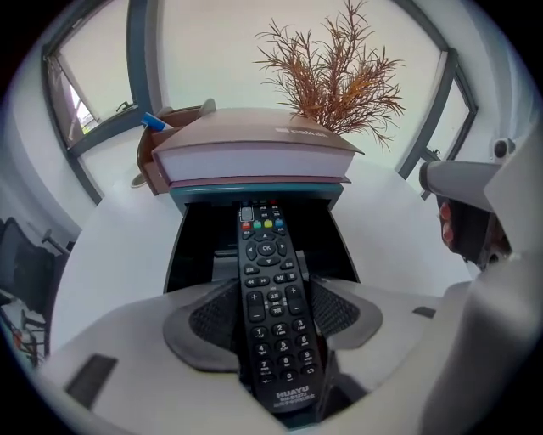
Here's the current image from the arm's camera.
what is distance of the brown book near <254, 153> to the camera
Spell it out.
Eight centimetres.

Next: depth of the spot at <265, 117> minus depth of the black remote control near <265, 247>. Spell it out.
Three centimetres.

I need to know: is the spot at <366, 191> over 50 centimetres from the camera?
Nope.

Depth estimate for the spot at <257, 166>, please. Spell it out.
Nine centimetres.

What's the distance to the spot at <335, 138> from the camera position? Spell it out.
Eleven centimetres.

What distance separates the spot at <333, 174> from the camera? Spell it out.
Eleven centimetres.

From the camera, how far is the spot at <254, 139>? Spell it out.
Nine centimetres.

How far would I have to move to get from the black remote control near <265, 247> to the spot at <333, 174> in a straight line? Spell it out.
Nine centimetres.

